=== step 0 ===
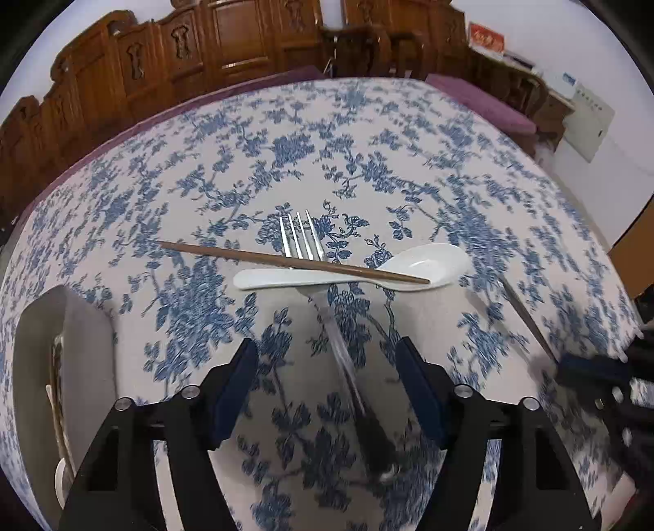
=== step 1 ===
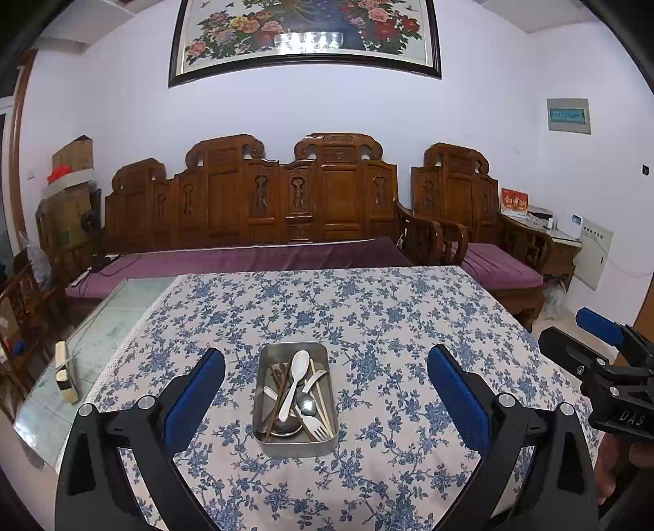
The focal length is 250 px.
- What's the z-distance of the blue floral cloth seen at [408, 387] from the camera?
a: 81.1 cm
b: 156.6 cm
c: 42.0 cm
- c
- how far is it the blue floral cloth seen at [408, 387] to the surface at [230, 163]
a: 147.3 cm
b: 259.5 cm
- a
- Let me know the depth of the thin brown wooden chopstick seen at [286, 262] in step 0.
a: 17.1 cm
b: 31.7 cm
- a
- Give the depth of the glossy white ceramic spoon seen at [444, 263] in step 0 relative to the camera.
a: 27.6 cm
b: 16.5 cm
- b
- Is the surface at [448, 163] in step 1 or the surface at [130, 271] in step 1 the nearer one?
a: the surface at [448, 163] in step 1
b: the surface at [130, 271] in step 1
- b
